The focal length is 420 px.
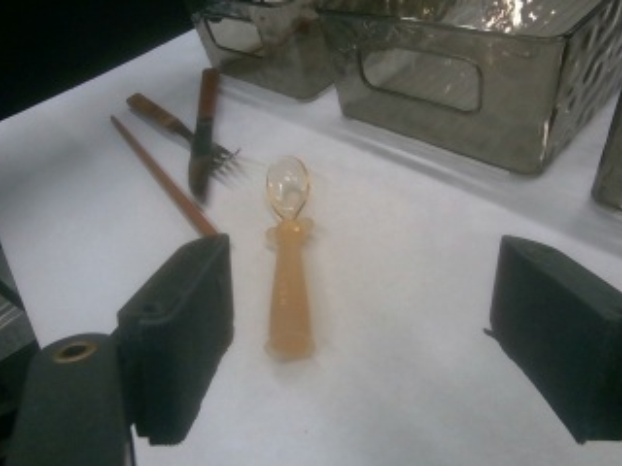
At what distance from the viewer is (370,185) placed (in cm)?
25.4

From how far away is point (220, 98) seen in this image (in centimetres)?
38.2

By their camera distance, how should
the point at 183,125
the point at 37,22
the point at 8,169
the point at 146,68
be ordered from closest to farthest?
the point at 183,125
the point at 8,169
the point at 146,68
the point at 37,22

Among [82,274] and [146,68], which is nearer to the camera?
[82,274]

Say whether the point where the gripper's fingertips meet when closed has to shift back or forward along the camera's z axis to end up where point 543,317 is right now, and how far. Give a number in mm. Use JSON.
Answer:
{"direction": "back", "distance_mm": 32}

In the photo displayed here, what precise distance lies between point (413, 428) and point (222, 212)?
0.557 feet

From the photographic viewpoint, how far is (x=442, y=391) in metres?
0.161

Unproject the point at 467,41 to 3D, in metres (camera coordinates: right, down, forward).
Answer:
(0.075, -0.091, 0.198)

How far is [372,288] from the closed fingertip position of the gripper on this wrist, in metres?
0.094

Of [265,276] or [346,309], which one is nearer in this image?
[346,309]

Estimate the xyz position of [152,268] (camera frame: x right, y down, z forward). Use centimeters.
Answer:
(-9.1, 2.1, 24.7)

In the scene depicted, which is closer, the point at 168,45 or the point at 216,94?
the point at 216,94

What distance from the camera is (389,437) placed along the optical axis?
15.4 centimetres

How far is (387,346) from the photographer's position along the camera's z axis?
17.9 centimetres

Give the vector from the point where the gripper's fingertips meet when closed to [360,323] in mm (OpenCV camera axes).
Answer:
(10, 34, 78)

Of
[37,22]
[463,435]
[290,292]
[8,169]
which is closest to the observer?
[463,435]

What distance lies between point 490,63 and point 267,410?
7.32 inches

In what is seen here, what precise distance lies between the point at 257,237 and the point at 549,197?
158mm

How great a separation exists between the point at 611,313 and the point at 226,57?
38.6 centimetres

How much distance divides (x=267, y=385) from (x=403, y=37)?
0.620 ft

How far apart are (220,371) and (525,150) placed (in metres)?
0.186

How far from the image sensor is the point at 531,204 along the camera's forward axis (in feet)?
0.701

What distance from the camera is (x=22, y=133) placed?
16.85 inches

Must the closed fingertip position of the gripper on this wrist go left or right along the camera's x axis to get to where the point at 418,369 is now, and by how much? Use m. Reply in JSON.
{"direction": "right", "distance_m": 0.031}

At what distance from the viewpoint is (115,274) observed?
0.824 feet

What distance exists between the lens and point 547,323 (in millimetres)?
79

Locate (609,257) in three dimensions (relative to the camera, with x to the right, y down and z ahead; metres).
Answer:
(0.133, 0.011, 0.183)
